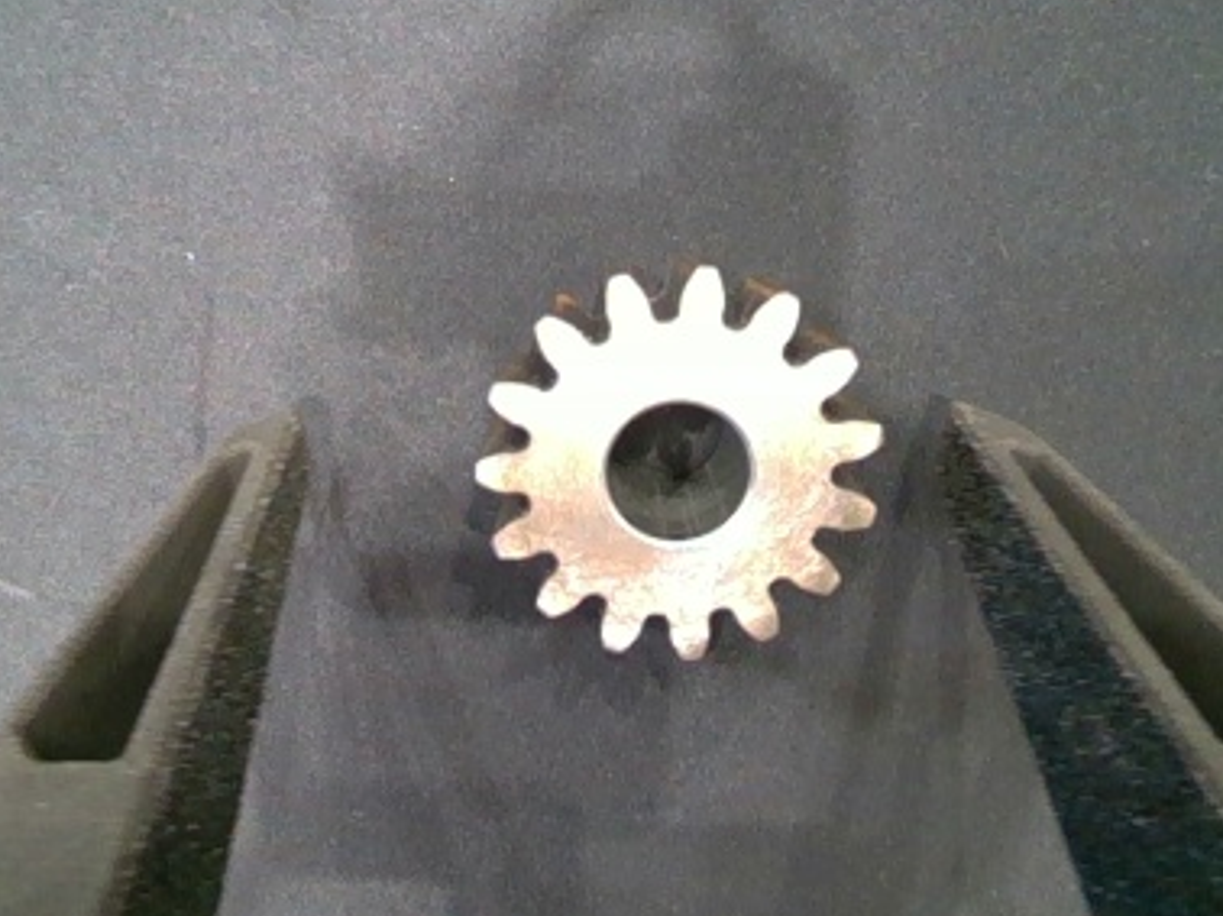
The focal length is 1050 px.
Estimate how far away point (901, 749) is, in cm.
14.3
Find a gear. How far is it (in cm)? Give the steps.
Pixel: (674, 538)
Edge pixels: (664, 621), (695, 272)
Size in pixels = √((695 - 664)² + (621 - 272)²) = 350 px
Actual size ≈ 3.9 cm
Distance = focal length · actual size / size in pixels = 1050 · 3.9 / 350 = 11.7 cm
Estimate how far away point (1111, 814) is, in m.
0.086
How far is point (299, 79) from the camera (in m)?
0.124
